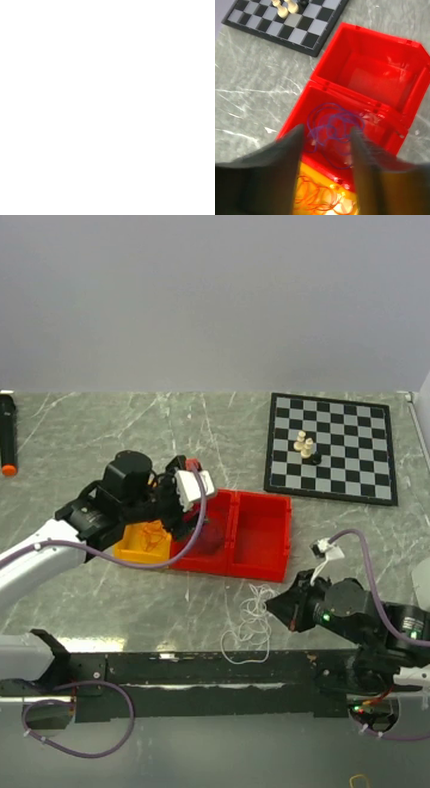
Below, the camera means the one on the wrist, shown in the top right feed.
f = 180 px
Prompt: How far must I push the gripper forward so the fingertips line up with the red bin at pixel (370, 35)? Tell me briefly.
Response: Estimated 20.1 centimetres.

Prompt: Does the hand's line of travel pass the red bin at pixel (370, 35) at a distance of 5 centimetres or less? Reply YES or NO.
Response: NO

